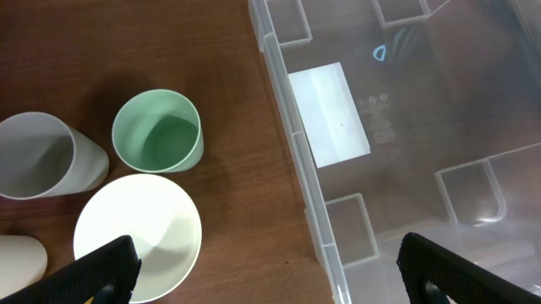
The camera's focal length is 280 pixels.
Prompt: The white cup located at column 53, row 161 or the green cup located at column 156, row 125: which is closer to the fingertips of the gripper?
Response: the green cup

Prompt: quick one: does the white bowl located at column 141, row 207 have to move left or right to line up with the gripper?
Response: right

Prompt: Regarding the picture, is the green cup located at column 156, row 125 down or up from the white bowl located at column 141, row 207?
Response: up

